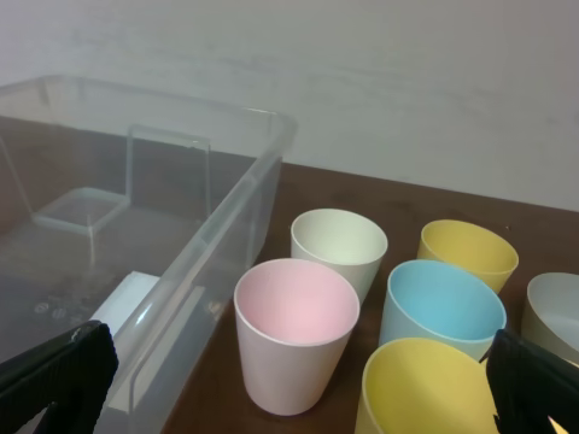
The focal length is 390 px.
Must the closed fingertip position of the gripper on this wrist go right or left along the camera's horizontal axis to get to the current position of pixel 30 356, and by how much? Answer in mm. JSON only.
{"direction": "left", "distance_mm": 52}

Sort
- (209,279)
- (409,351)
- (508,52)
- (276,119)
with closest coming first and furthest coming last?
(409,351) → (209,279) → (276,119) → (508,52)

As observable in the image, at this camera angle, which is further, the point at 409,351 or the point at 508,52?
the point at 508,52

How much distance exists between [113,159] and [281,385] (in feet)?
1.079

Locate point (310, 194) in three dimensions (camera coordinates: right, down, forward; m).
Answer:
(0.030, -0.031, 0.549)

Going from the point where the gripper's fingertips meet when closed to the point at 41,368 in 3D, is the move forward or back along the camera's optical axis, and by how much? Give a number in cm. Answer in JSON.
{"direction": "back", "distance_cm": 2.1}

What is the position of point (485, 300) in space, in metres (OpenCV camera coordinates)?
(0.136, 0.058, 0.268)

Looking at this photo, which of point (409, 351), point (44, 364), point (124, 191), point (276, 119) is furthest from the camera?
point (124, 191)

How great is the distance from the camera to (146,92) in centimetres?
39.8

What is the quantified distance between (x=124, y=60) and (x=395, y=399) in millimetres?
590

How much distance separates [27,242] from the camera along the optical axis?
1.245 feet

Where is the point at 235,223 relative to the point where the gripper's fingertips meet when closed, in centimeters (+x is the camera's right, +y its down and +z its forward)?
(-3.4, -3.0, 14.5)

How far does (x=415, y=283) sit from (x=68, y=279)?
294 mm

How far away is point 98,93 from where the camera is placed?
409 millimetres

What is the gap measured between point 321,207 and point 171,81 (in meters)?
0.305

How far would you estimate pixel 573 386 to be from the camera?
0.216 feet

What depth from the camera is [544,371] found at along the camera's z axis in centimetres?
7.2

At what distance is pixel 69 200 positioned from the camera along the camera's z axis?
1.451ft

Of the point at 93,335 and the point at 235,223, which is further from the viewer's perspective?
the point at 235,223

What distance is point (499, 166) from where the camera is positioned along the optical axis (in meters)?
0.580

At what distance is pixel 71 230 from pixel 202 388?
0.230 m

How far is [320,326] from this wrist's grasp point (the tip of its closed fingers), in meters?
0.187

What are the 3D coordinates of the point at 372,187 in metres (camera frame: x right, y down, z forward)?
(0.125, -0.045, 0.588)

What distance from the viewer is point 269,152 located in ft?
1.014

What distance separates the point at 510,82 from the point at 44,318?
59.7 centimetres

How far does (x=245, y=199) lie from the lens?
24.7cm
